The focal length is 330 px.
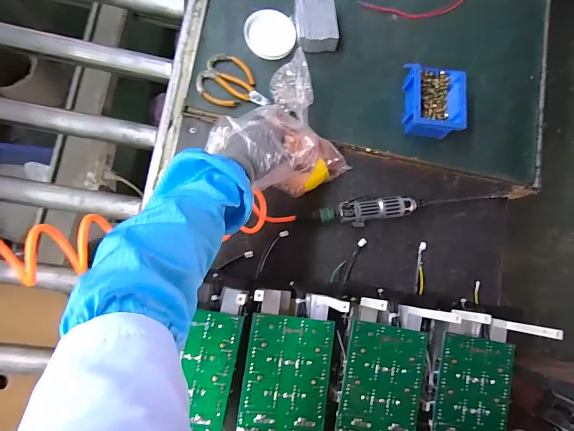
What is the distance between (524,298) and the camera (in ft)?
4.728

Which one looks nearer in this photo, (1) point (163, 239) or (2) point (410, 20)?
(1) point (163, 239)

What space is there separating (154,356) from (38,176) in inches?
37.47

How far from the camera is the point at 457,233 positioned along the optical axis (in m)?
0.652

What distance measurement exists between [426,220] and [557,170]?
1.478m

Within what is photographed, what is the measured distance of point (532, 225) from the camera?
1636 mm

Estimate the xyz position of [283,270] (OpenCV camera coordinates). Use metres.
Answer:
(-0.004, 0.107, 0.618)

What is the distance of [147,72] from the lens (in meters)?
0.721

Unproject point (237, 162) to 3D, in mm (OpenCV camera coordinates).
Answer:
(-62, -67, 437)

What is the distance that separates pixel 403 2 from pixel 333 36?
0.740 feet

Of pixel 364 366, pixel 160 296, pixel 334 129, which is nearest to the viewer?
pixel 160 296

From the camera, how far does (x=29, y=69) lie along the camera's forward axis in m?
1.286

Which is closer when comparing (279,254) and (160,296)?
(160,296)

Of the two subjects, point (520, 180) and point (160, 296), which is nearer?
point (160, 296)

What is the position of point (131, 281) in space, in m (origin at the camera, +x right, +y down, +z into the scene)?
(-0.131, 0.057, 0.285)

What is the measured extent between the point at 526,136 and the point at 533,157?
0.165 feet

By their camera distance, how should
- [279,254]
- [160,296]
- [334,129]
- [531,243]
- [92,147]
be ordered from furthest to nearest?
1. [531,243]
2. [92,147]
3. [334,129]
4. [279,254]
5. [160,296]

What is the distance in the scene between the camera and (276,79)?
0.664 meters

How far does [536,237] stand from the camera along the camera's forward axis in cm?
158.1

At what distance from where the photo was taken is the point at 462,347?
1.588 ft

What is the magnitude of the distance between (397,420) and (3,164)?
164.3 centimetres

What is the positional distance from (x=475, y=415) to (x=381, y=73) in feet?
2.208

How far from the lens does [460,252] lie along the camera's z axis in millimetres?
650
